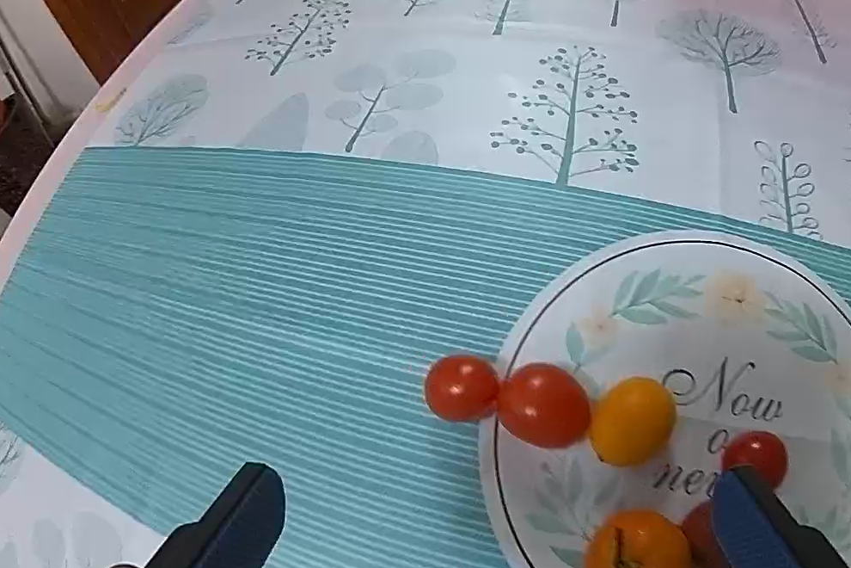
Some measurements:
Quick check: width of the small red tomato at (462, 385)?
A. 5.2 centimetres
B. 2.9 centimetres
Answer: B.
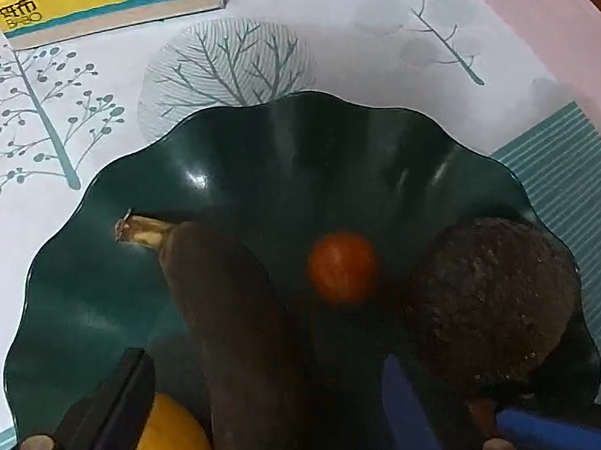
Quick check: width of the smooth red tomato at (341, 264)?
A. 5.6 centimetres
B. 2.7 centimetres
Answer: B.
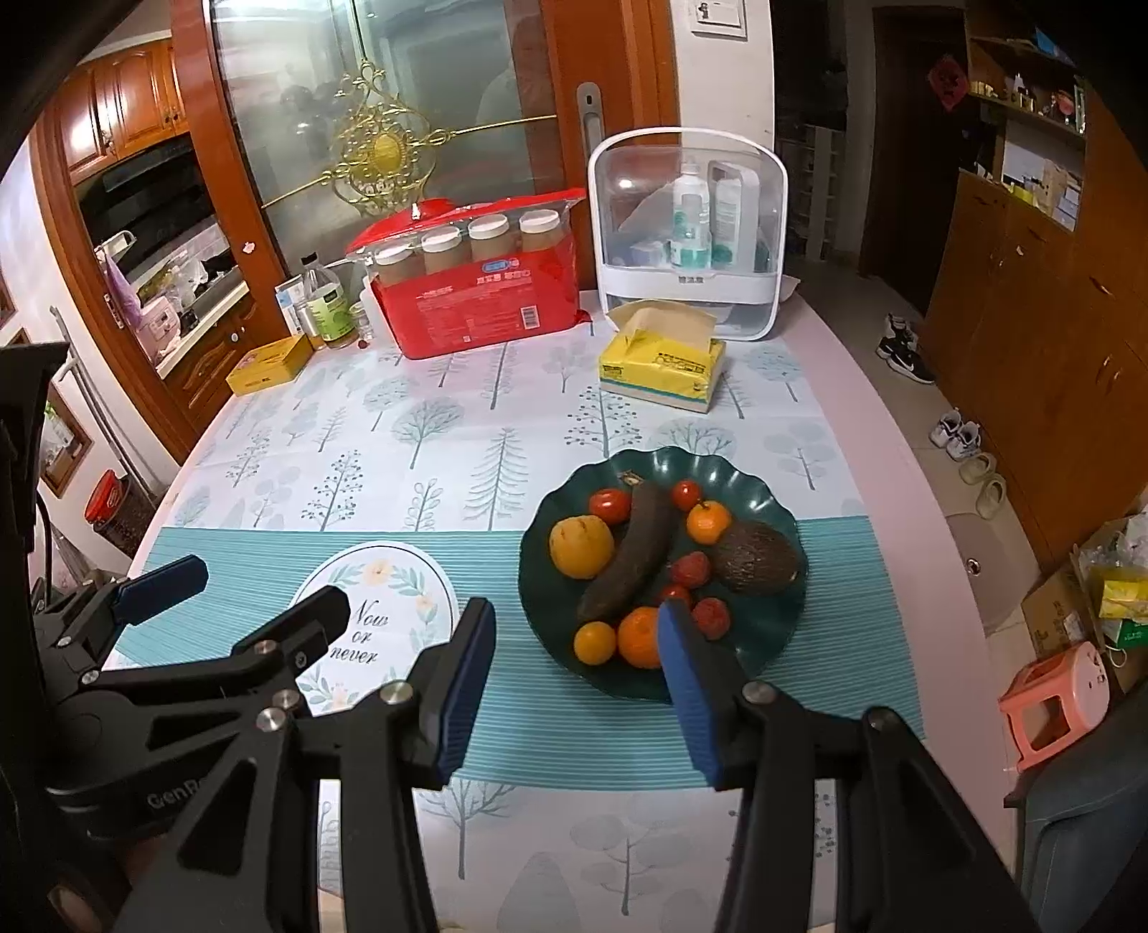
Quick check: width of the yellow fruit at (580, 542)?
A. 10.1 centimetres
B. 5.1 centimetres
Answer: B.
